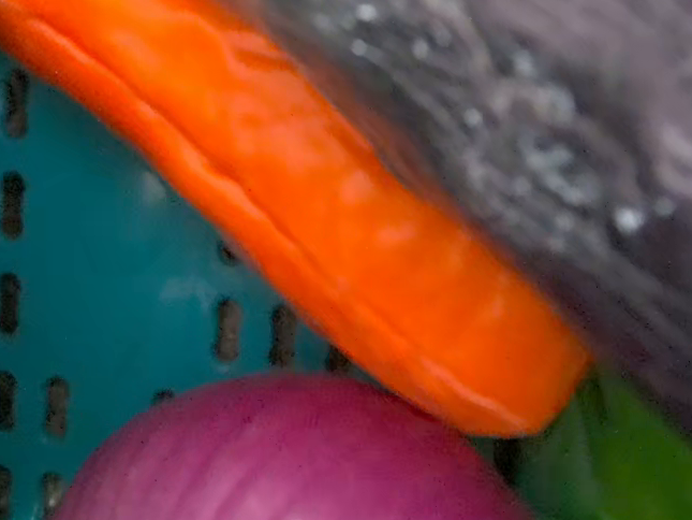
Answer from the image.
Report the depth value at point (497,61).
Point (497,61) sits about 1.8 in away.

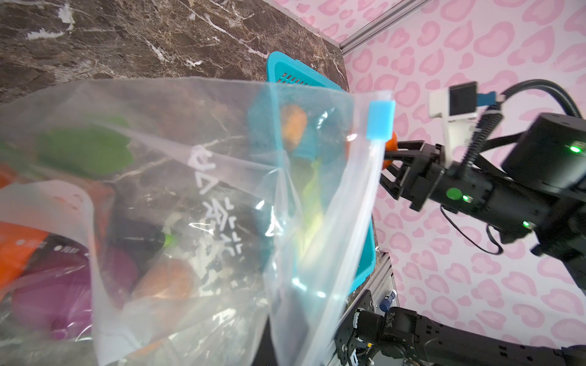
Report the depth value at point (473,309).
Point (473,309) sits about 25.1 in away.

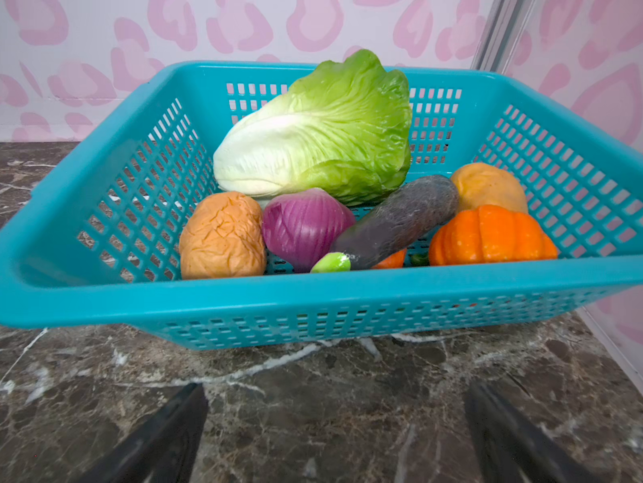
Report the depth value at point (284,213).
Point (284,213) sits about 7.3 in away.

